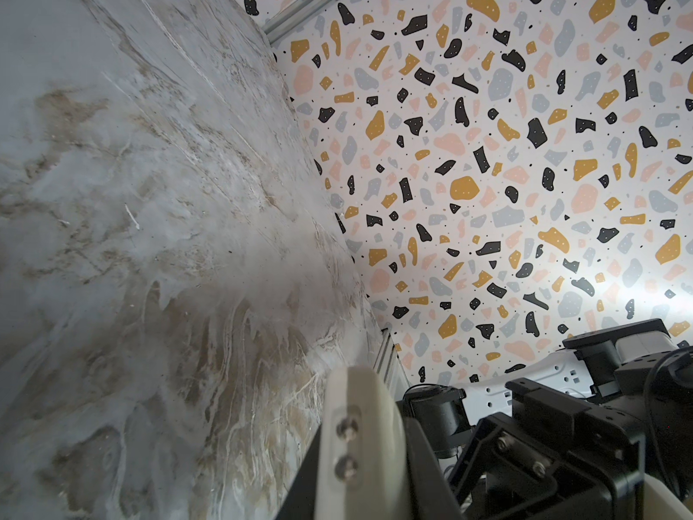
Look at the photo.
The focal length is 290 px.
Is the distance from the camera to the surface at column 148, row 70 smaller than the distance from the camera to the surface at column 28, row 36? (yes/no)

no

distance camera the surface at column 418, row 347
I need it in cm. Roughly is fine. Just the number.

76

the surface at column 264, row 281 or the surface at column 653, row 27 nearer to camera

surface at column 264, row 281

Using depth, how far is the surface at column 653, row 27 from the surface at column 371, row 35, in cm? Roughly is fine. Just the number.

57

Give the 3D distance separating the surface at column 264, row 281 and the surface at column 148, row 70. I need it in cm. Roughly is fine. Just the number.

22

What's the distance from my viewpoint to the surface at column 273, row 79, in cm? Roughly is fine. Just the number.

63

